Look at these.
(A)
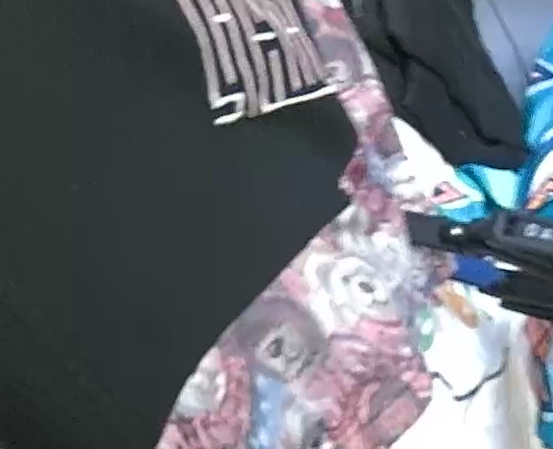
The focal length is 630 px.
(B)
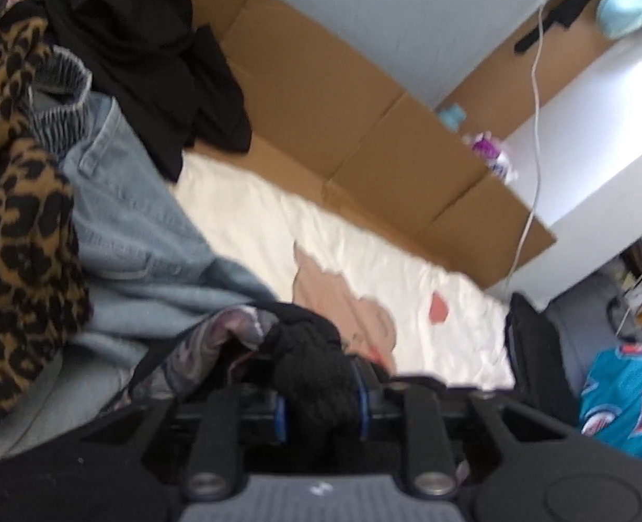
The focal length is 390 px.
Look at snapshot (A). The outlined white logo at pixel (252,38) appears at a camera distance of 10in.
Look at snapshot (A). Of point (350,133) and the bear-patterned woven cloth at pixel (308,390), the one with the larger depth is point (350,133).
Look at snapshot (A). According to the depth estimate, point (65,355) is 6in from the camera.
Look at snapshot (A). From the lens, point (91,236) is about 6in away.
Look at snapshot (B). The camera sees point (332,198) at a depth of 26in.
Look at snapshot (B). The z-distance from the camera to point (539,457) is 2in.
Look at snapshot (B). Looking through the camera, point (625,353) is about 26in away.
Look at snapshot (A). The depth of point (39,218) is 6in.
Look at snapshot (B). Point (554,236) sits 27in from the camera.
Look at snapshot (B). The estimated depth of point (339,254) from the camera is 21in.
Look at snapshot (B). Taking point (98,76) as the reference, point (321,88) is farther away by 10in.
